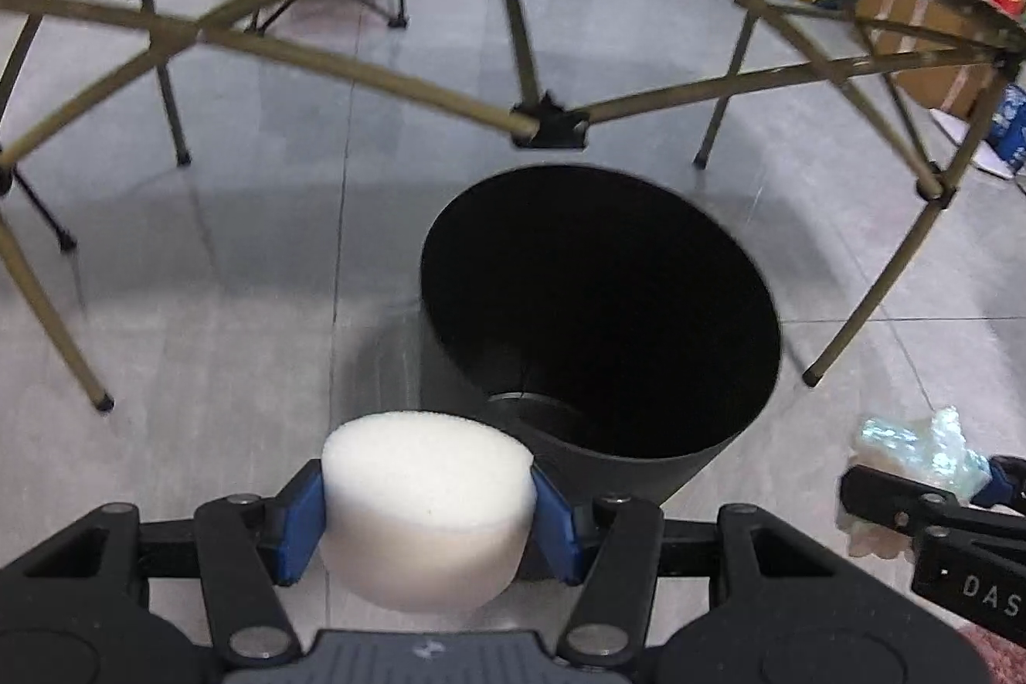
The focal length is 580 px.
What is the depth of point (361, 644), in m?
0.059
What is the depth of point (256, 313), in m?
0.643
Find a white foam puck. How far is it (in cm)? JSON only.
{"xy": [432, 498], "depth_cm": 12.0}
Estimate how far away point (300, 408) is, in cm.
57.2
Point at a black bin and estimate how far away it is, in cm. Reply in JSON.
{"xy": [595, 320], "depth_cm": 48.0}
